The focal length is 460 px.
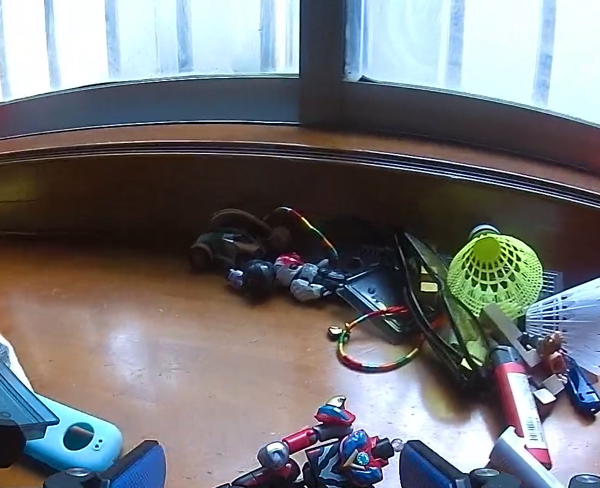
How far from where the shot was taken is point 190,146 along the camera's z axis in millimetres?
390

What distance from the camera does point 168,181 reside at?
15.63 inches

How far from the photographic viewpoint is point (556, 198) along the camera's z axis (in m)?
0.325

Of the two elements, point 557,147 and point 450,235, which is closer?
point 450,235

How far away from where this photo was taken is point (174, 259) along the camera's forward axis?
1.294ft

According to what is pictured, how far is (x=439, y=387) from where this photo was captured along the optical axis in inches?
9.97

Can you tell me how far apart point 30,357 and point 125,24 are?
20.30 inches

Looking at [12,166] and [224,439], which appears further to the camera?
[12,166]

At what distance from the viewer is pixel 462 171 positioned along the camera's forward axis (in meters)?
0.344

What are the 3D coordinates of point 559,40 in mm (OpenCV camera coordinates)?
(320, -272, 480)

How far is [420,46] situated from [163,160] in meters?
0.347

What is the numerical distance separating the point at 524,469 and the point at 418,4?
0.519 metres

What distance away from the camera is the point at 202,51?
59.0 cm

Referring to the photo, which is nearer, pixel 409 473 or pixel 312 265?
pixel 409 473

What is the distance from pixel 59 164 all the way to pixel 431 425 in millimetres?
402

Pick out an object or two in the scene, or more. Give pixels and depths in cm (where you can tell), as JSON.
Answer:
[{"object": "red pen", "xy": [517, 401], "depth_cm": 21.8}, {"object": "green shuttlecock", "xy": [494, 270], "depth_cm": 29.2}, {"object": "light blue silicone case", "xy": [72, 440], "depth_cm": 19.3}, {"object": "bracelet", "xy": [373, 342]}, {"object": "white shuttlecock", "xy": [576, 322], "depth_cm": 25.9}]

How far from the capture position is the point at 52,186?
425 millimetres

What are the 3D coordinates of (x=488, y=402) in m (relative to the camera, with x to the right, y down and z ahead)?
(0.110, 0.087, 0.241)
